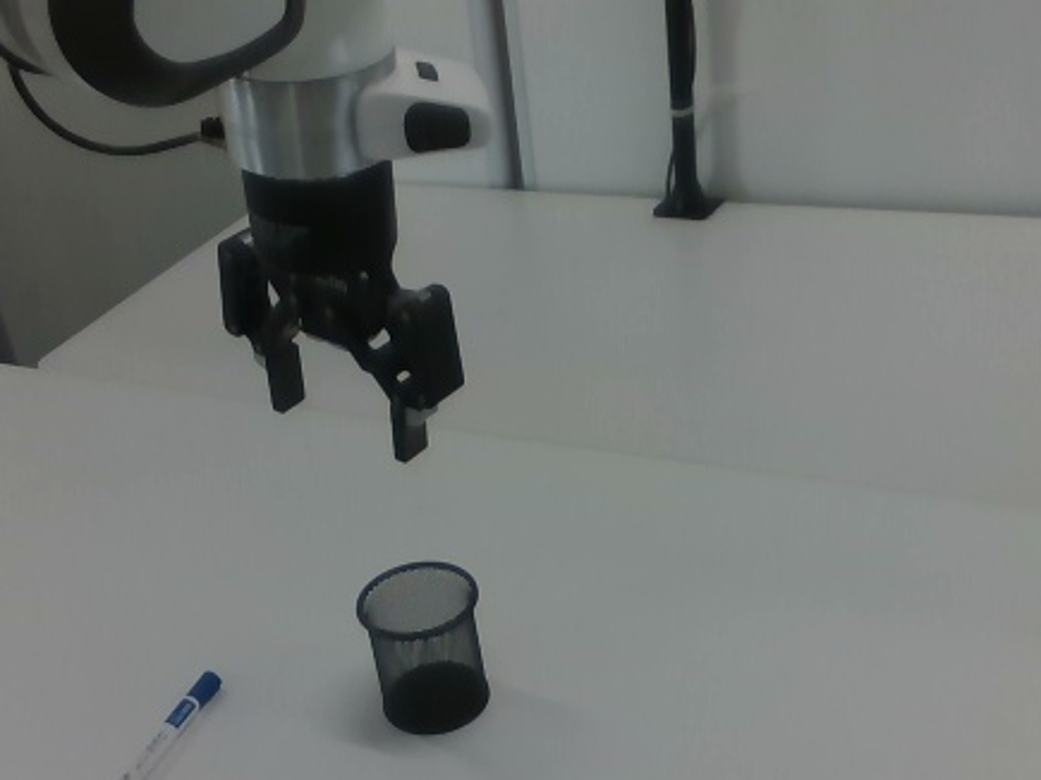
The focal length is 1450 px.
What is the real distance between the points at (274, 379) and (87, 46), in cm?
27.3
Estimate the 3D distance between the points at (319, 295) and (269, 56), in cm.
14.4
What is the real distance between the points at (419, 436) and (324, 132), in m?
0.178
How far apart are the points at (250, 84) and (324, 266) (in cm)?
9.7
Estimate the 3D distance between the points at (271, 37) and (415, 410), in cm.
21.9
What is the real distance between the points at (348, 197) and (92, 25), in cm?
16.4
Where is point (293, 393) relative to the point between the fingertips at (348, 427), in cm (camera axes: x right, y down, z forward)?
-3.4, -2.0, 1.9
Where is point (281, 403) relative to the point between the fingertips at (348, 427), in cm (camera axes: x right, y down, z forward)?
-4.0, -1.4, 1.3
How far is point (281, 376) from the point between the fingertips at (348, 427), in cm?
4.9
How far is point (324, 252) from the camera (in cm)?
71.5
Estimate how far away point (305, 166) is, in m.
0.682
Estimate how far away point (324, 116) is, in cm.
66.8
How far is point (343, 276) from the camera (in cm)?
74.1
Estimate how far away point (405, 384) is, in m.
0.762
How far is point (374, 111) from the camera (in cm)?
67.6
